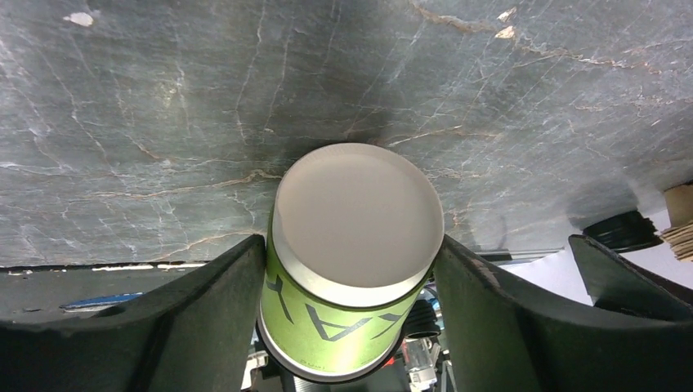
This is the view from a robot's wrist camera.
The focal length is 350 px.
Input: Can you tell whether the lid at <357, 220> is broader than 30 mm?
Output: Yes.
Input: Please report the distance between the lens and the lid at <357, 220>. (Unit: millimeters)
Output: 117
